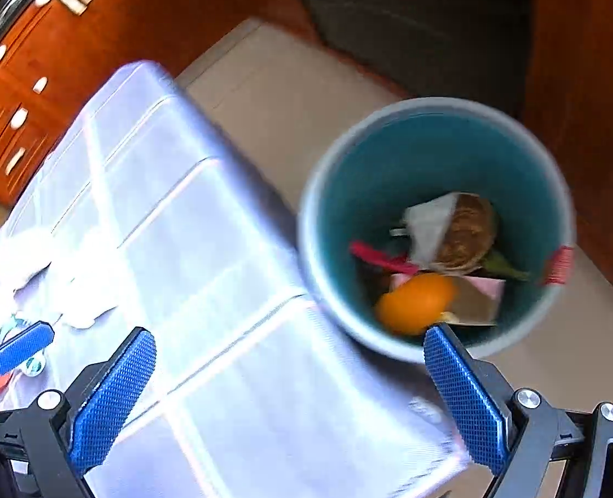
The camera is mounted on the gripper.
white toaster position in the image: No white toaster visible
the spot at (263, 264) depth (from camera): 9.2 in
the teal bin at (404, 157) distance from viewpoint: 13.4 in
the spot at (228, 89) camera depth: 40.5 in
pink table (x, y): Can't see any pink table
